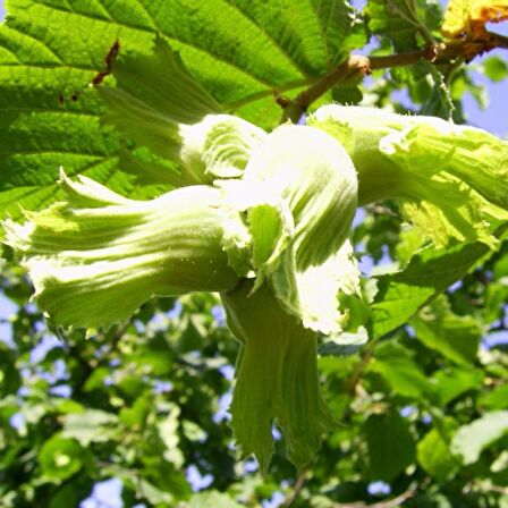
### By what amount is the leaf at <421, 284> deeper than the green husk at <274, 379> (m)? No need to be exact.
0.09

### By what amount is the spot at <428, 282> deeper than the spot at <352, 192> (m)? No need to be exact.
0.10

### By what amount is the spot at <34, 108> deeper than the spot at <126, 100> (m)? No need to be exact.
0.05

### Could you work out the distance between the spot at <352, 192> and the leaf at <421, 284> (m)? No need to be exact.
0.10

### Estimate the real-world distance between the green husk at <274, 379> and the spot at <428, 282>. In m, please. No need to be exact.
0.10

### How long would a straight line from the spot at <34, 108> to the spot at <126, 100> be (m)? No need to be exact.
0.06

